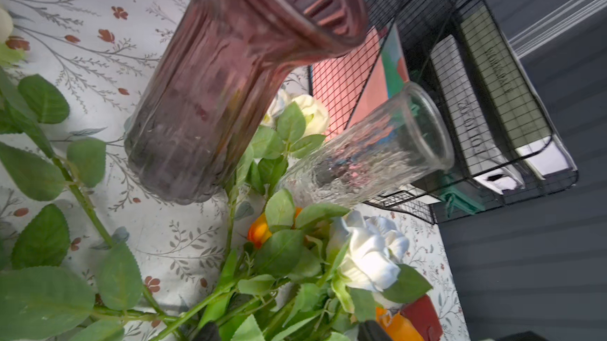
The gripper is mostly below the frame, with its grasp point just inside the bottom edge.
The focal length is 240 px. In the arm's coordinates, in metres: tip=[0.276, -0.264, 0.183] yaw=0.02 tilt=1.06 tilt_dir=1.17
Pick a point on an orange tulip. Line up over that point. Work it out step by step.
Orange tulip: at (396, 326)
Where the gripper would land: (182, 327)
Offset right in the picture ≈ 0.271 m
Offset up in the picture ≈ -0.001 m
Picture right, in the arm's axes = (cos(yaw), sin(yaw)) = (cos(0.02), sin(0.02)) = (1.000, 0.020)
Picture up, in the arm's axes = (-sin(yaw), cos(yaw)) = (-0.020, 1.000)
Move = offset right × picture right + offset up × picture up = 0.271 × (1.000, 0.020) + (-0.001) × (-0.020, 1.000) = (0.271, 0.004) m
New position = tip + move = (0.276, -0.264) + (0.271, 0.004) = (0.547, -0.260) m
Length of the move = √(0.271² + 0.004²) = 0.271 m
Lined up to begin with (within 0.02 m)? 0.271 ≥ 0.02, so no
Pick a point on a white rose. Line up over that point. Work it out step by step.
White rose: at (370, 270)
Where the gripper would land: (182, 327)
Offset right in the picture ≈ 0.123 m
Offset up in the picture ≈ 0.042 m
Picture right, in the arm's axes = (cos(yaw), sin(yaw)) = (cos(0.02), sin(0.02)) = (1.000, 0.020)
Picture up, in the arm's axes = (-sin(yaw), cos(yaw)) = (-0.020, 1.000)
Move = offset right × picture right + offset up × picture up = 0.123 × (1.000, 0.020) + 0.042 × (-0.020, 1.000) = (0.122, 0.044) m
New position = tip + move = (0.276, -0.264) + (0.122, 0.044) = (0.398, -0.220) m
Length of the move = √(0.122² + 0.044²) = 0.130 m
Lined up to begin with (within 0.02 m)? 0.130 ≥ 0.02, so no
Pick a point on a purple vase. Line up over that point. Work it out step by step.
Purple vase: at (246, 36)
Where the gripper would land: (182, 327)
Offset right in the picture ≈ -0.038 m (as if seen from straight overhead; perspective puts the point's pixel right of the landing spot)
Offset up in the picture ≈ 0.118 m
Picture right, in the arm's axes = (cos(yaw), sin(yaw)) = (cos(0.02), sin(0.02)) = (1.000, 0.020)
Picture up, in the arm's axes = (-sin(yaw), cos(yaw)) = (-0.020, 1.000)
Move = offset right × picture right + offset up × picture up = -0.038 × (1.000, 0.020) + 0.118 × (-0.020, 1.000) = (-0.040, 0.117) m
New position = tip + move = (0.276, -0.264) + (-0.040, 0.117) = (0.236, -0.147) m
Length of the move = √((-0.040)² + 0.117²) = 0.124 m
Lined up to begin with (within 0.02 m)? 0.124 ≥ 0.02, so no
